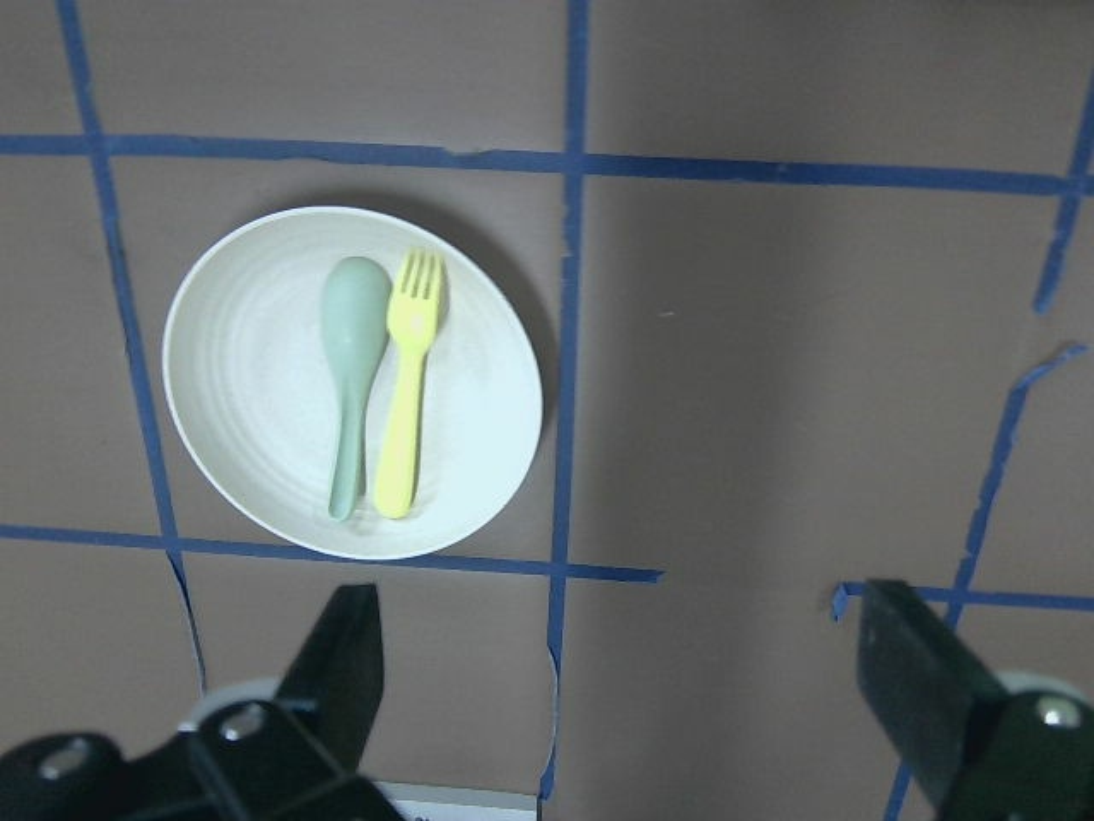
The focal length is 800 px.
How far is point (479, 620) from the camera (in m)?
0.504
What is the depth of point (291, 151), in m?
0.394
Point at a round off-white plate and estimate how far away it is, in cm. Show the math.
Location: (248, 383)
Endpoints: (188, 273), (514, 491)
Size in pixels = sqrt((514 - 188)^2 + (491 - 273)^2) = 392 px
Physical size: about 19.8 cm
Distance from the camera = focal length * physical size / size in pixels = 800 * 19.8 / 392 = 40.4 cm
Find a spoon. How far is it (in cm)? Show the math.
Location: (359, 286)
Endpoints: (341, 520), (358, 258)
Size in pixels = sqrt((358 - 341)^2 + (520 - 258)^2) = 263 px
Physical size: about 14.7 cm
Distance from the camera = focal length * physical size / size in pixels = 800 * 14.7 / 263 = 44.7 cm
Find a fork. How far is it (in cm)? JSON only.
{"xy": [416, 298], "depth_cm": 40.3}
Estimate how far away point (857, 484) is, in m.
0.451
